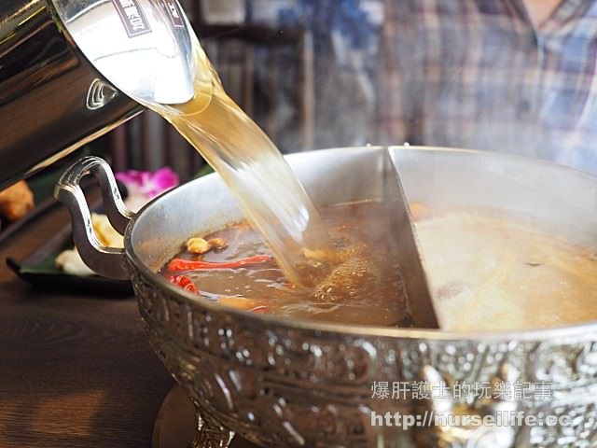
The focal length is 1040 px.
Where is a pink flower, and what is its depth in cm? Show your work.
Position in the image: (148, 182)
Endpoints: (117, 178), (177, 181)
Apparent size = sqrt((177 - 117)^2 + (181 - 178)^2) = 60 px
True size: about 5.7 cm
Distance = focal length * true size / apparent size = 1040 * 5.7 / 60 = 98.8 cm
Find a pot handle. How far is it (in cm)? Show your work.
Position in the image: (83, 216)
Endpoints: (80, 160), (110, 277)
Apparent size = sqrt((110 - 80)^2 + (277 - 160)^2) = 121 px
True size: about 6.8 cm
Distance = focal length * true size / apparent size = 1040 * 6.8 / 121 = 58.4 cm
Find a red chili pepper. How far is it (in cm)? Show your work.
Position in the image: (215, 265)
Endpoints: (168, 266), (270, 260)
Apparent size = sqrt((270 - 168)^2 + (266 - 260)^2) = 102 px
True size: about 6.5 cm
Distance = focal length * true size / apparent size = 1040 * 6.5 / 102 = 66.3 cm
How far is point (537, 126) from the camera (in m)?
1.200
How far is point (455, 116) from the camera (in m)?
1.276
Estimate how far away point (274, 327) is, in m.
0.472
